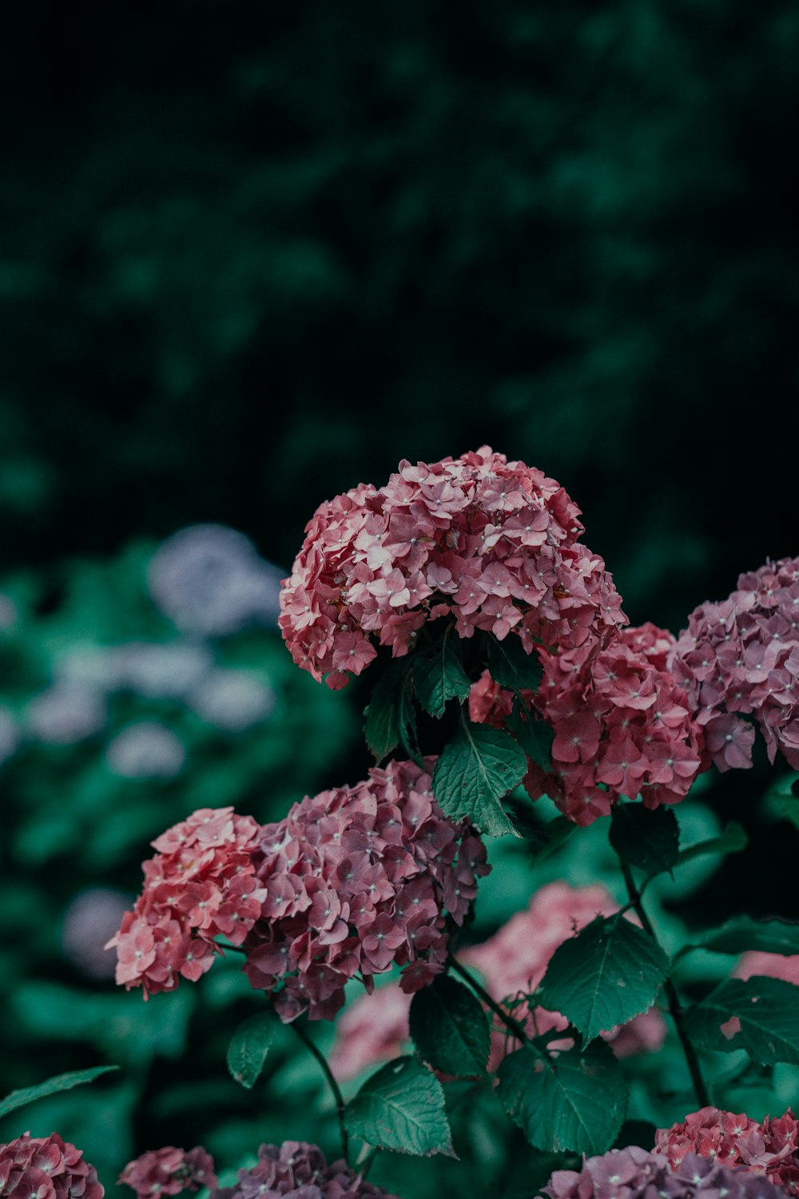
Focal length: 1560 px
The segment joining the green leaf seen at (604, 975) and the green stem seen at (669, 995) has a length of 86mm.
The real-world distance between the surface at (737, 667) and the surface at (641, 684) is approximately 51mm.
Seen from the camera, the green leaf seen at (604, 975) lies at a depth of 814mm.
